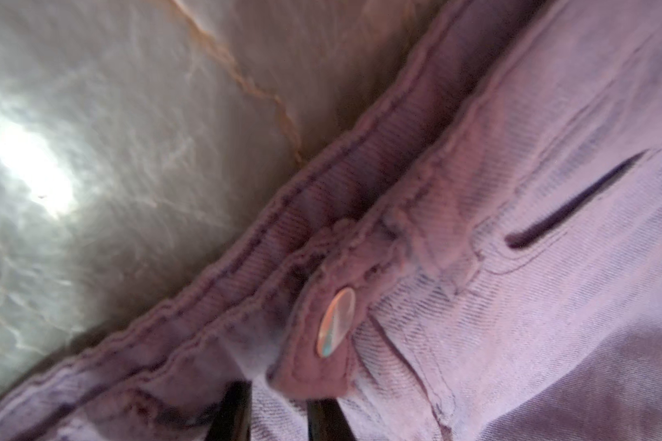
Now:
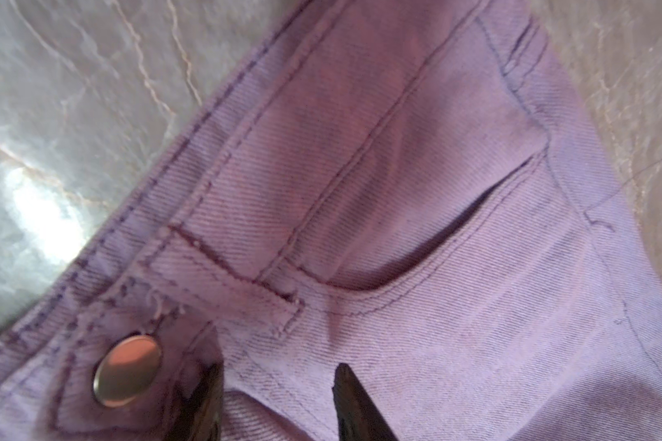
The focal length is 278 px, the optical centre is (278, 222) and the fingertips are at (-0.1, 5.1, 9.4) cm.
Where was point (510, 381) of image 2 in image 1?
[572, 333]
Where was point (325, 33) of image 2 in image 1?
out of view
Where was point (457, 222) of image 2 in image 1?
[603, 179]
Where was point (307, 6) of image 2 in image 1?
out of view
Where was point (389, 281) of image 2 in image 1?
[536, 238]
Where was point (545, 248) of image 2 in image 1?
[653, 210]
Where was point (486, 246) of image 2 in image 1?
[609, 206]
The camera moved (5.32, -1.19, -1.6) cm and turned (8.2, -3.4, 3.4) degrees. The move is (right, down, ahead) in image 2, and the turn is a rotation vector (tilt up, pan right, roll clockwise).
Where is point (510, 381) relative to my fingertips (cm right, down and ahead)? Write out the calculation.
In image 1: (572, 333)
Lens distortion: small
Corrected for the turn = (572, 333) rotated by (-8.2, 3.4, -3.4) degrees = (641, 371)
Shift in x = 641 - 510 = 131 px
Pixels from centre = 641 - 278 = 363 px
Depth = (focal length · move right - pixels from centre · move ahead) / shift = (278 · 5.32 - 363 · (-1.6)) / 131 = (1478.96 - (-580.8)) / 131 = 2059.76 / 131 = 15.7 cm
Right of the camera ≈ 13.1 cm
Down from the camera ≈ 8.4 cm
From the fingertips = (right, down, depth) - fingertips = (13.1, 8.4, 15.7) - (-0.1, 5.1, 9.4) = (13.2, 3.3, 6.3) cm
If I closed now, would that point be between the fingertips? no
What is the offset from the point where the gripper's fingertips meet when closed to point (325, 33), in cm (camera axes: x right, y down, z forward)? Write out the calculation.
In image 1: out of view, so can't triangulate
Depth by eye ≈ 8.4 cm
Right of the camera ≈ 1.4 cm
Down from the camera ≈ -5.3 cm
From the fingertips = (right, down, depth) - fingertips = (1.4, -5.3, 8.4) - (-0.1, 5.1, 9.4) = (1.5, -10.4, -1.0) cm
If I closed now, would that point be between the fingertips? no
